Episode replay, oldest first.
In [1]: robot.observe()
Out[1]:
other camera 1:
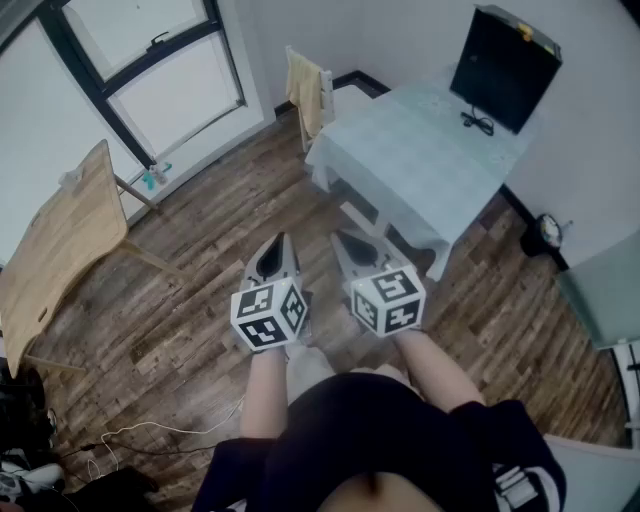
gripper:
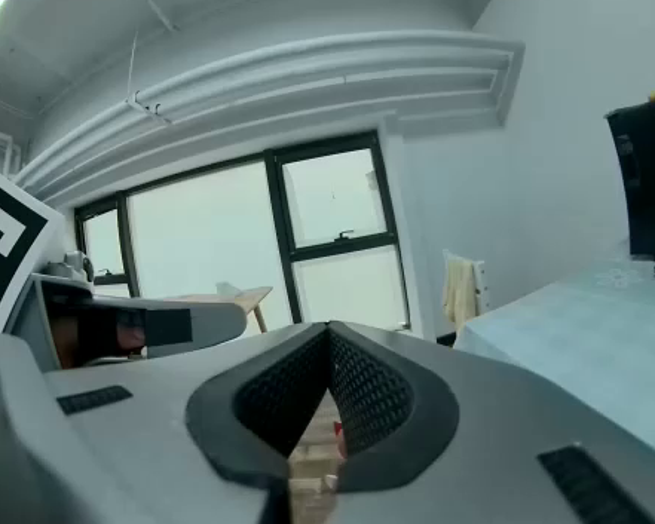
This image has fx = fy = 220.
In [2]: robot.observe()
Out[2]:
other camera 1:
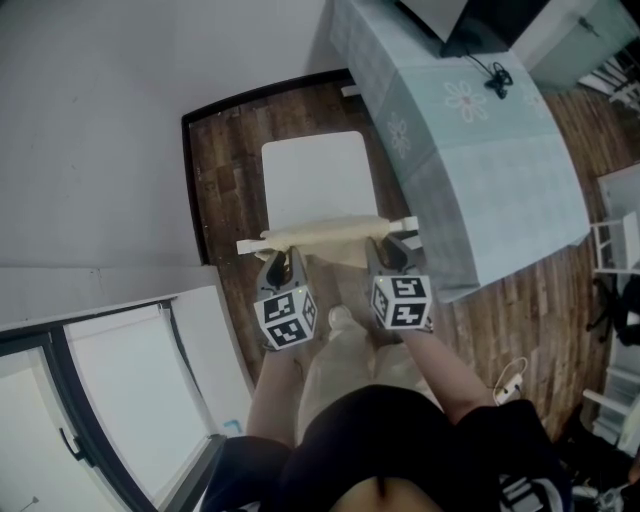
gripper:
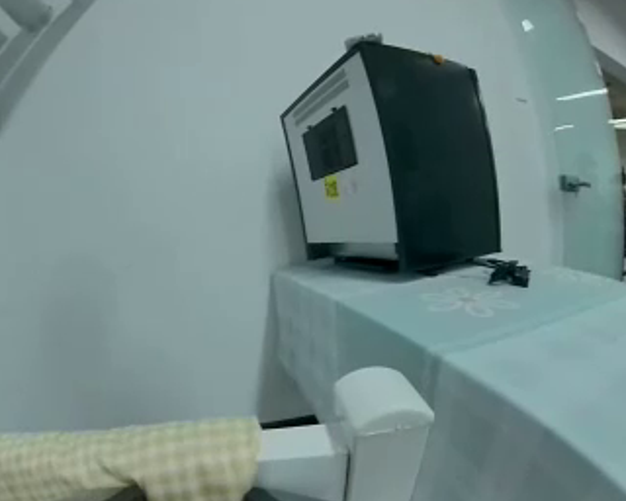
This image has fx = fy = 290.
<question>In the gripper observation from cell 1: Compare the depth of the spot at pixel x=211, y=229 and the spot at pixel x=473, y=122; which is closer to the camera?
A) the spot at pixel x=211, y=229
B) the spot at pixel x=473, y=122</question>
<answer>B) the spot at pixel x=473, y=122</answer>
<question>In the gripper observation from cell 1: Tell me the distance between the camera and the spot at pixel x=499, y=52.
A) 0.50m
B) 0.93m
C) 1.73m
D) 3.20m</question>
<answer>B) 0.93m</answer>
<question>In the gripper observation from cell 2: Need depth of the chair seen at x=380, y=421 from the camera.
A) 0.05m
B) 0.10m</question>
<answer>B) 0.10m</answer>
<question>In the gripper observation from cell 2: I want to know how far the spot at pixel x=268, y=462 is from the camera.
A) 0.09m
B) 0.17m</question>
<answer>A) 0.09m</answer>
